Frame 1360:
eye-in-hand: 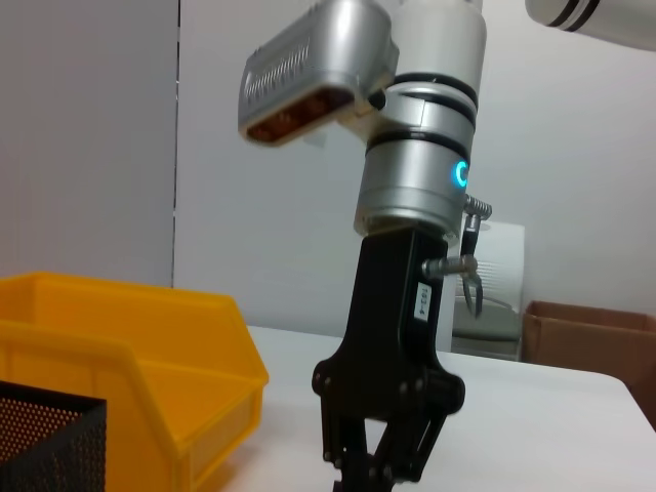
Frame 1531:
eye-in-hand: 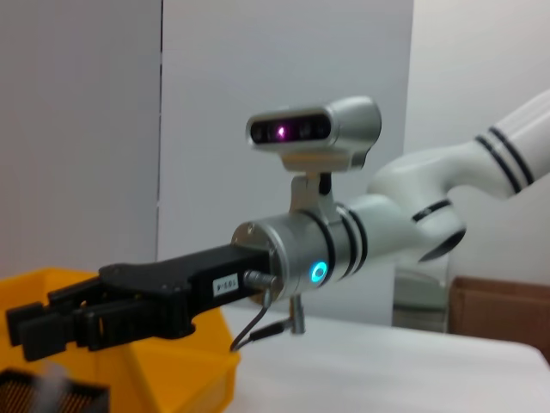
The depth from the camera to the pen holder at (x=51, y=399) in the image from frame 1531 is 12.2 in.
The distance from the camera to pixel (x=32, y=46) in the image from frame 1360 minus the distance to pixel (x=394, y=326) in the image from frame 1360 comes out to 11.2 in.
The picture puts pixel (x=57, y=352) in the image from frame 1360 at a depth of 14.6 in.
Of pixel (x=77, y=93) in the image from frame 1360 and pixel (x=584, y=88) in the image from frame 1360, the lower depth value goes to pixel (x=77, y=93) in the image from frame 1360.
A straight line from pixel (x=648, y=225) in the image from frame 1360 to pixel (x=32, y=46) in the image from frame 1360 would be 96.7 in long.
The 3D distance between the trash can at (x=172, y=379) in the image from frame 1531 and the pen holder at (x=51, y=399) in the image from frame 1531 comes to 7.3 in.
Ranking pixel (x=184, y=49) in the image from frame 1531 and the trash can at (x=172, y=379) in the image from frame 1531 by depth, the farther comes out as pixel (x=184, y=49) in the image from frame 1531.
